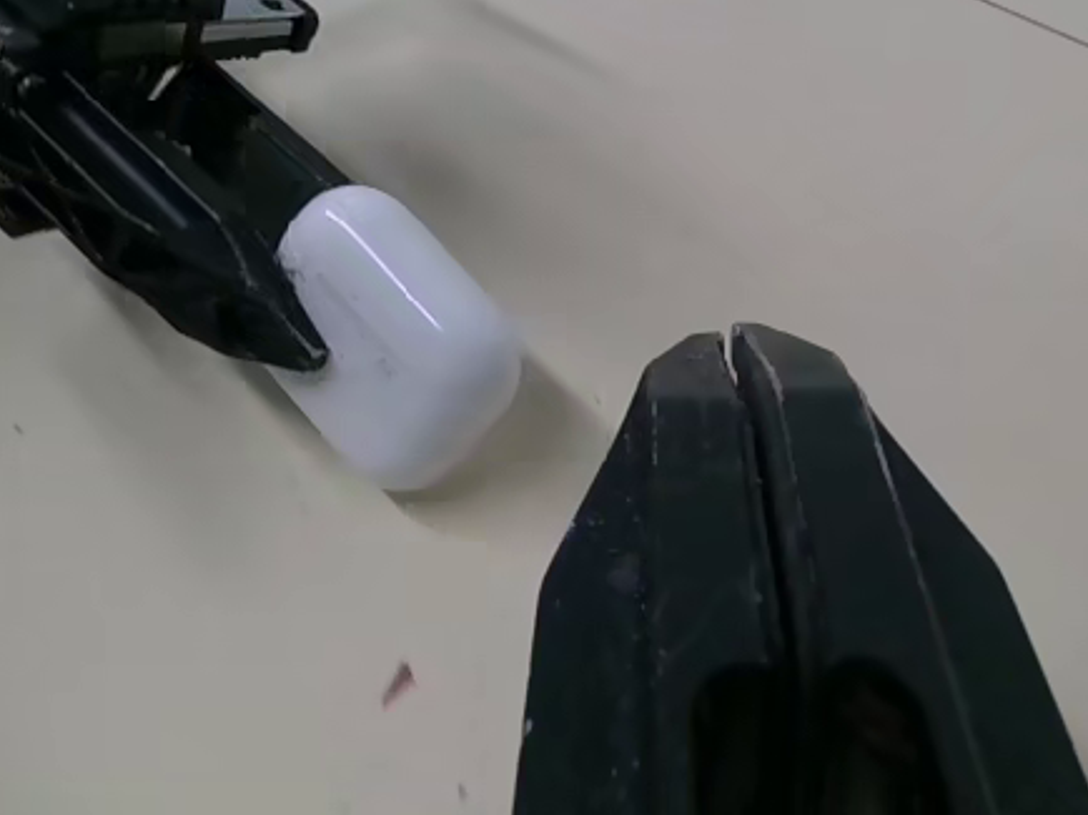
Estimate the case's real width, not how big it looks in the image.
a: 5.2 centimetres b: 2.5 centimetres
a
